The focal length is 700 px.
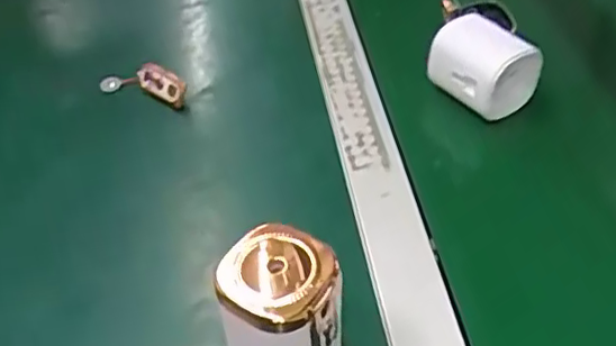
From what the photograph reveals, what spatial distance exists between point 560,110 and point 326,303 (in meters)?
0.299

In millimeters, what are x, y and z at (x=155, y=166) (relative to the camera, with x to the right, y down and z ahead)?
(-122, -5, 564)

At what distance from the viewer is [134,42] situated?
26.36 inches

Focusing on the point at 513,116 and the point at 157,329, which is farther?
the point at 513,116

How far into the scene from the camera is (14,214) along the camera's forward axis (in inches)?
21.93

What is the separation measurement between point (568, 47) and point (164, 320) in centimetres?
59.0

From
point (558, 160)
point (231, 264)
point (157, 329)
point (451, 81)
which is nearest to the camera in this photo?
point (231, 264)

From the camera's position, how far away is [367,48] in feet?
1.989

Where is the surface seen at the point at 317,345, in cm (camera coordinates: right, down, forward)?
(0.5, 8.5, 34.3)

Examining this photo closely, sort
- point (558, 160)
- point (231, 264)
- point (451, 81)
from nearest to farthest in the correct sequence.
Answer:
point (231, 264) → point (558, 160) → point (451, 81)

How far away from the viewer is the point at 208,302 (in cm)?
41.7

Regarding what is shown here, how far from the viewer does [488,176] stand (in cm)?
47.2

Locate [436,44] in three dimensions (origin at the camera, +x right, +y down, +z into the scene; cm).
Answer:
(9.6, -9.6, 52.8)

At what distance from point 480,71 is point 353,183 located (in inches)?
5.02

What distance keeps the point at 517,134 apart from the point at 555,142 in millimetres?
29

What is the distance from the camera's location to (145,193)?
0.595 m

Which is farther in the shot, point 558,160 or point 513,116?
point 513,116

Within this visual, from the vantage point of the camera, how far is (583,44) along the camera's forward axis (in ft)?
2.638

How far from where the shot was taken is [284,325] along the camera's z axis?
1.053ft

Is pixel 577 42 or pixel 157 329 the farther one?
pixel 577 42

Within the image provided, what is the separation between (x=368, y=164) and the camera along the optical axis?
49.0 centimetres

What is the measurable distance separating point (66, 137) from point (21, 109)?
4.9 cm

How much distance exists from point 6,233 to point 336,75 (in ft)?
0.969
